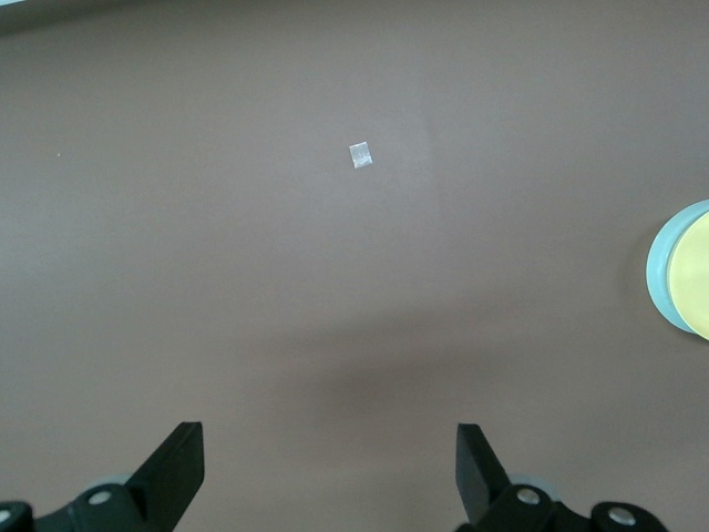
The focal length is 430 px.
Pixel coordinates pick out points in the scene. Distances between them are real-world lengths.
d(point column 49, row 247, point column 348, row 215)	0.426 meters
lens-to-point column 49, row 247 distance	0.600 meters
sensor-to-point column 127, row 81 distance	0.564 meters
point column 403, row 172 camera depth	0.558 meters
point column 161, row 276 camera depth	0.595 meters
